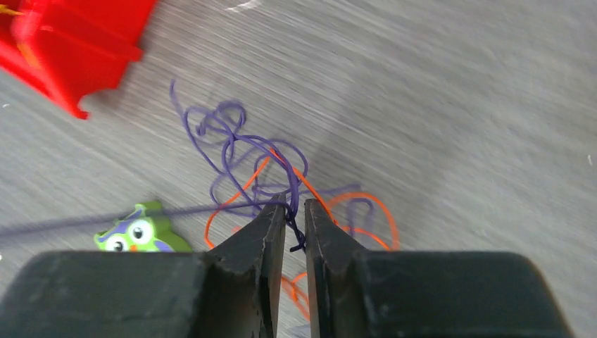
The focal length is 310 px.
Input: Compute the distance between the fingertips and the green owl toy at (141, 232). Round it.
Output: 12 cm.
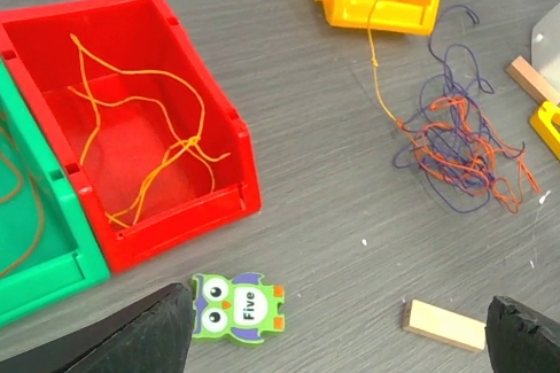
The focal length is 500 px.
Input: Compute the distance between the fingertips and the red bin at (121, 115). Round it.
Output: 34 cm.
